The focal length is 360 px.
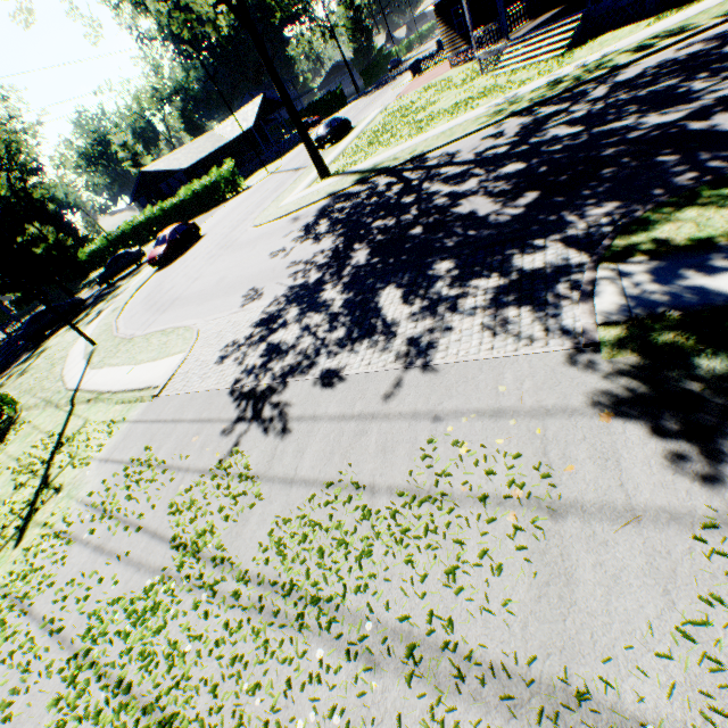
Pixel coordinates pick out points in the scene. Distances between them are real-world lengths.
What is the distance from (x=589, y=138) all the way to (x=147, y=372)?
13695 millimetres

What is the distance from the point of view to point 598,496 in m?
3.37

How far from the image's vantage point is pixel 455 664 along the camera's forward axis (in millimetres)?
2988

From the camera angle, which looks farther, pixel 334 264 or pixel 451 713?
pixel 334 264

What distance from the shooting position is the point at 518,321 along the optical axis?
17.9ft

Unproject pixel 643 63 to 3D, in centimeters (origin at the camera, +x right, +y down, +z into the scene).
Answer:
(839, -904, 1094)

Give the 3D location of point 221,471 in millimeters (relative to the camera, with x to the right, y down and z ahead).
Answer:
(-2444, 1840, 6230)

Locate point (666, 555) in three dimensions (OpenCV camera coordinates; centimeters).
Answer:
(238, 151, 287)

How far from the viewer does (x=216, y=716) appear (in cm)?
353

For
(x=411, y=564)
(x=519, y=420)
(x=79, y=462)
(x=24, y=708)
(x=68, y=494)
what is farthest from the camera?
(x=79, y=462)

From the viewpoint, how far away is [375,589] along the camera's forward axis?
369 cm

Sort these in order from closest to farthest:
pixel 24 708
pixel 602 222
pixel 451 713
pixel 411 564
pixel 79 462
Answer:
pixel 451 713, pixel 411 564, pixel 24 708, pixel 602 222, pixel 79 462

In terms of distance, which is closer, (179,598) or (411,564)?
(411,564)

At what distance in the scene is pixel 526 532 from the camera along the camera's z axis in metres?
3.44

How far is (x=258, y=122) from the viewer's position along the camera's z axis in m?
52.1

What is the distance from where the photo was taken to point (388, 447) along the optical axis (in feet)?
16.2

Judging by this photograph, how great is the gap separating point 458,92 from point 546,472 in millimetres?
25021

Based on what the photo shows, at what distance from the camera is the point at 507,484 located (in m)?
3.77

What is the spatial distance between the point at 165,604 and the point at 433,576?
11.9ft

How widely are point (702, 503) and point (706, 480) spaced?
0.72ft

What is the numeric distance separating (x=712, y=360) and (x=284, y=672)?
17.5 feet

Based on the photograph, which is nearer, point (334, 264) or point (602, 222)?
point (602, 222)

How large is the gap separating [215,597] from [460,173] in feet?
40.0
